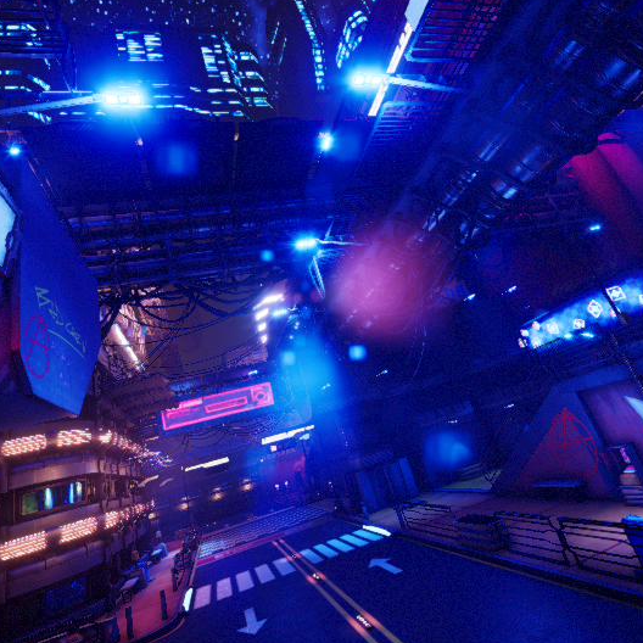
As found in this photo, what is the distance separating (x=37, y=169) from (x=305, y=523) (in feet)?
102

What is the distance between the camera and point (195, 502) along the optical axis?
207ft

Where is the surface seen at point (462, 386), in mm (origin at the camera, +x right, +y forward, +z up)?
(11643, 33447, -5297)

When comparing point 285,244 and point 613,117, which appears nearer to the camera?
point 613,117

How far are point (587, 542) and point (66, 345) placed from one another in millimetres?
16761

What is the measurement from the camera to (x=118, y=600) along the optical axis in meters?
23.1

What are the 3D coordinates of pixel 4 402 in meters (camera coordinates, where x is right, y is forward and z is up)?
(-6.92, 8.33, -1.74)

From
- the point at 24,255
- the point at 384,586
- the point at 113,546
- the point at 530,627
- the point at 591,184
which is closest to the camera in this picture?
the point at 24,255

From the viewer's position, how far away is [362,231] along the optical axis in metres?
16.1

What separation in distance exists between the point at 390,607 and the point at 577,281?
27.3 meters

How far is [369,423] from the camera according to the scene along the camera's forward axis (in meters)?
31.0

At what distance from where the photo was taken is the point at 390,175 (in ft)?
42.7

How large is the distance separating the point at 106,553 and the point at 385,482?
17887mm

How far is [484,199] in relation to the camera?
13288mm

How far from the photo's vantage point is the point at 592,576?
1071cm

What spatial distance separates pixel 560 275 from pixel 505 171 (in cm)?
2333

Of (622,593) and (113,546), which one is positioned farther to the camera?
(113,546)

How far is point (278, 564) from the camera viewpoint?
2201 cm

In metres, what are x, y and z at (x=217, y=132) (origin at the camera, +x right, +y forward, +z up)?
(-4.56, 16.31, 8.29)

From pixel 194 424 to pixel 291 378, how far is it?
21.6 meters

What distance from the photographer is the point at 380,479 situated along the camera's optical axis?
94.6 feet

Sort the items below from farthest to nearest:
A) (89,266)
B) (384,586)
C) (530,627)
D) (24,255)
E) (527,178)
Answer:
1. (89,266)
2. (384,586)
3. (527,178)
4. (530,627)
5. (24,255)

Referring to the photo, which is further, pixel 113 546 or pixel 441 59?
pixel 113 546
